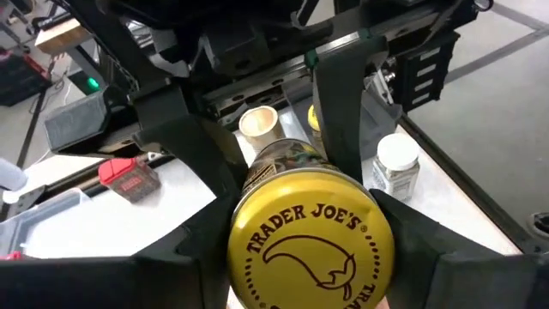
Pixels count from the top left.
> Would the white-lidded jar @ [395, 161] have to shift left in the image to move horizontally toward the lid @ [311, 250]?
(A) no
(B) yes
B
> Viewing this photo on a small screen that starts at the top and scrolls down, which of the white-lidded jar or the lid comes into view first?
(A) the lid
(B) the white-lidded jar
B
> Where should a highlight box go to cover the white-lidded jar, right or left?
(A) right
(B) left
A
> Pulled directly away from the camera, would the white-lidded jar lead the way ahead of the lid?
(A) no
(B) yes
B
